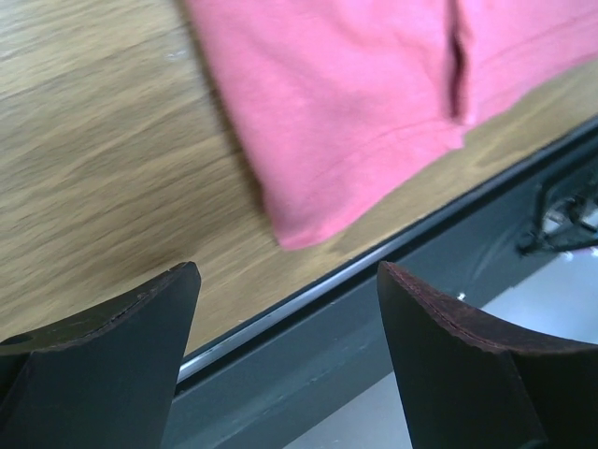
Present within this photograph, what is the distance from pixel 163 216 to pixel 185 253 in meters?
0.021

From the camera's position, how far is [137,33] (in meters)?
0.110

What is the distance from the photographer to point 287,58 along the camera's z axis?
0.439 feet

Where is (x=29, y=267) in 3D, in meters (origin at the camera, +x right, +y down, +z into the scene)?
(-0.097, 0.014, 0.129)

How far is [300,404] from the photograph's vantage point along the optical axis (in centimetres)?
26.8

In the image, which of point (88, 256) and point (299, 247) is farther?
point (299, 247)

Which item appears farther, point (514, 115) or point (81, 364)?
point (514, 115)

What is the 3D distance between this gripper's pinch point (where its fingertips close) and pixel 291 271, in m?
0.046

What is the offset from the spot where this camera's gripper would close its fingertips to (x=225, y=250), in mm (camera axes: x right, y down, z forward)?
(-29, -7, 18)

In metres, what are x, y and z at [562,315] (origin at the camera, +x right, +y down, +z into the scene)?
(0.310, 0.102, 0.431)

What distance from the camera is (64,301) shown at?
142 mm

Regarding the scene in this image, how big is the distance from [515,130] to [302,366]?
204 millimetres

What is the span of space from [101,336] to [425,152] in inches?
6.51

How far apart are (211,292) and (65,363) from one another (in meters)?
0.110

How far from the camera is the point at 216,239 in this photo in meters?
0.162

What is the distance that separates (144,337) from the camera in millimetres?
98

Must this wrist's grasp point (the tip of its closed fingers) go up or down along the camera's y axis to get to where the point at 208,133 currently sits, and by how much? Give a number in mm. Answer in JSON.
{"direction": "up", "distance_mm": 52}

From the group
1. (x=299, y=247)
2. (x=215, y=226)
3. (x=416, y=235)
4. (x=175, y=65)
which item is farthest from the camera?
(x=416, y=235)

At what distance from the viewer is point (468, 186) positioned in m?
0.232

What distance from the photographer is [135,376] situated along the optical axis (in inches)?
3.64

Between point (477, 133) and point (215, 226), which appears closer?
point (215, 226)

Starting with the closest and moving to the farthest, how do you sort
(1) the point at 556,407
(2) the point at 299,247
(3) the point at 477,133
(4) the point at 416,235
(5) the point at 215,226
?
(1) the point at 556,407
(5) the point at 215,226
(2) the point at 299,247
(3) the point at 477,133
(4) the point at 416,235

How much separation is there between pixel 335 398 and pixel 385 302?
187mm

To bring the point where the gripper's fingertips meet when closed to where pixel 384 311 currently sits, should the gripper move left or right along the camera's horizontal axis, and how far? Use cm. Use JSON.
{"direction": "right", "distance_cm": 3.7}

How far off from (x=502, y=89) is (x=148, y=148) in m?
0.184

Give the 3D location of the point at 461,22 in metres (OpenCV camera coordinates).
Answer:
(0.069, -0.090, 0.157)

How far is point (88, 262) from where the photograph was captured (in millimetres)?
139
